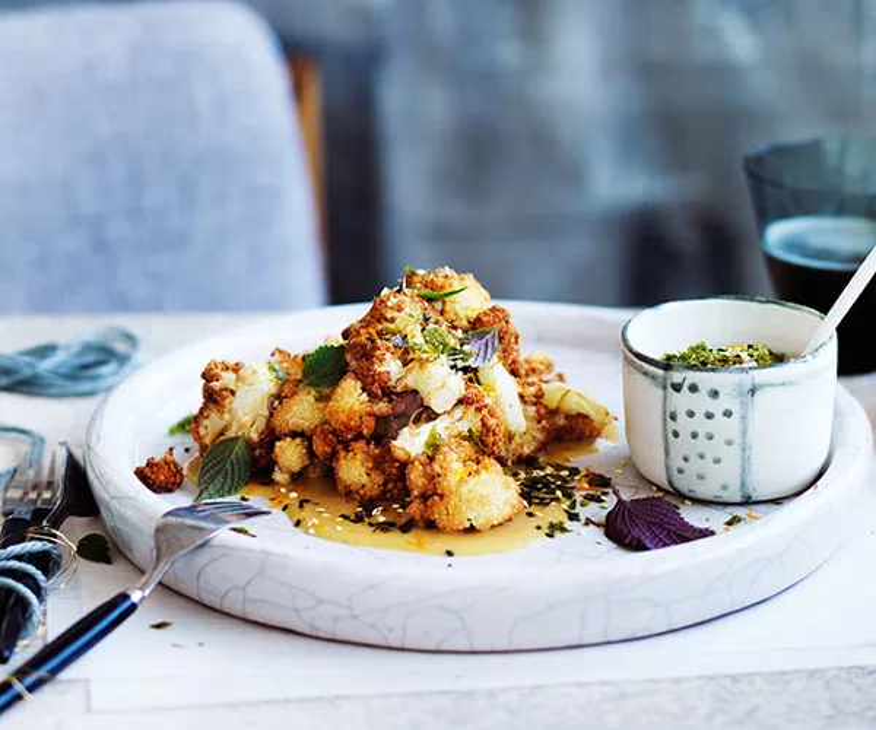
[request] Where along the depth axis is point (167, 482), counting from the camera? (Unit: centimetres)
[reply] 69.0
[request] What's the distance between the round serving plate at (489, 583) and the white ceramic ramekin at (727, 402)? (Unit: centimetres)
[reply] 11.5
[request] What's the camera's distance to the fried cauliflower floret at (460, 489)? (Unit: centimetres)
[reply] 65.1
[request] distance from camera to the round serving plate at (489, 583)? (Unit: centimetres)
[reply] 60.8
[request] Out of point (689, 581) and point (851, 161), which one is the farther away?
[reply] point (851, 161)
